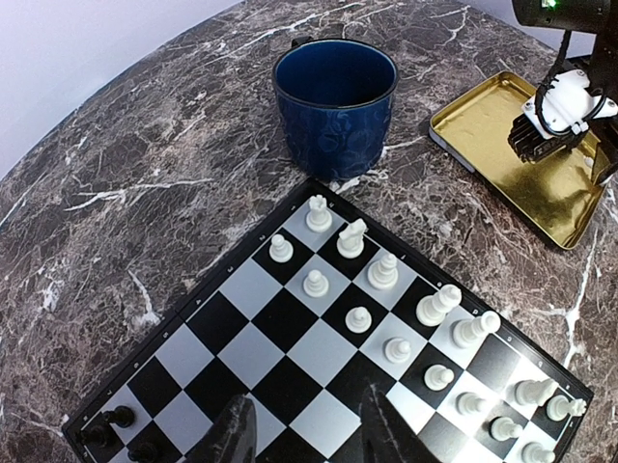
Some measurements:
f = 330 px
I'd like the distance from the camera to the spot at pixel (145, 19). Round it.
0.39 m
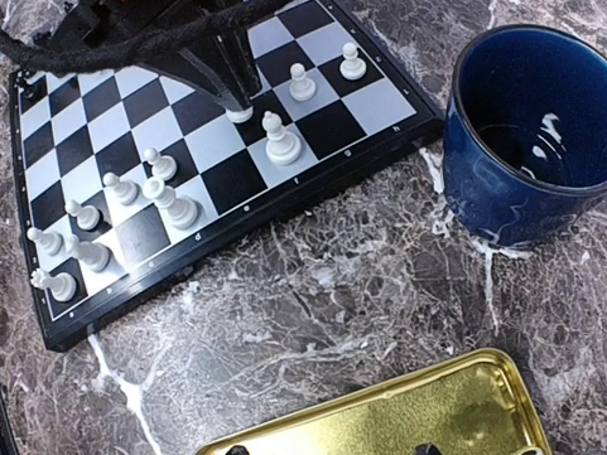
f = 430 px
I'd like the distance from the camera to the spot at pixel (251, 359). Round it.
0.22 m
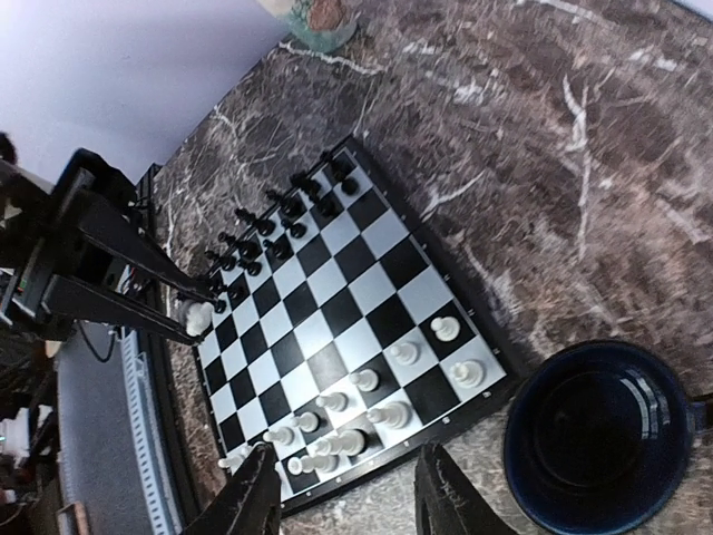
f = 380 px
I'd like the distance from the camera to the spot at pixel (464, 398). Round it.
0.23 m
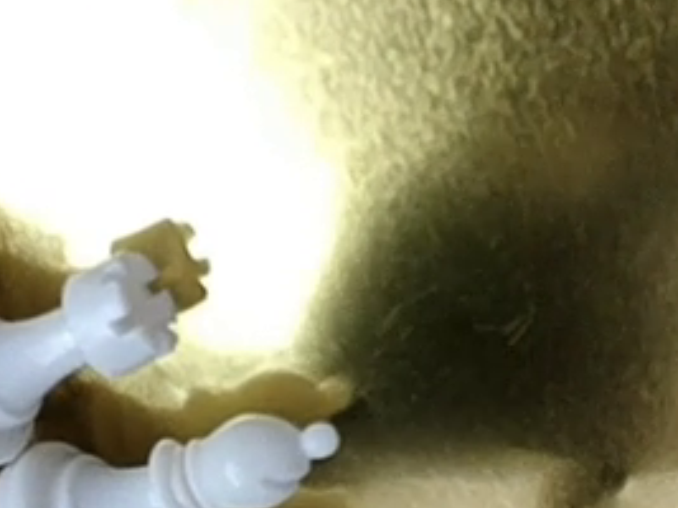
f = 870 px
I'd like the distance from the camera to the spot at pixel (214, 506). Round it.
0.09 m
